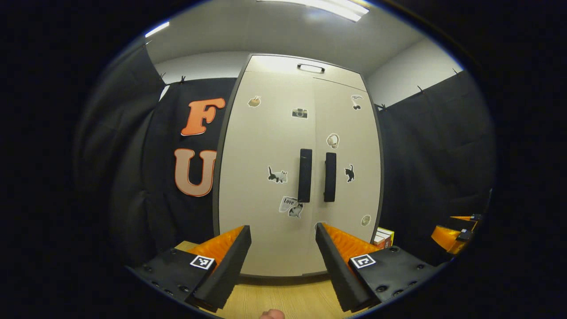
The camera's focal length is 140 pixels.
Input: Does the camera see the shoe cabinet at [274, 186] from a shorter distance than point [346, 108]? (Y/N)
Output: Y
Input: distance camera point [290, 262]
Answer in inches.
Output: Estimated at 12.8 in.
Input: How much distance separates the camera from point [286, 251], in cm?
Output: Roughly 32.9 cm from the viewpoint.
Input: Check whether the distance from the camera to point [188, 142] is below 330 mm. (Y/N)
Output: N
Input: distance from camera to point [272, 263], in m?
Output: Looks like 0.319 m.
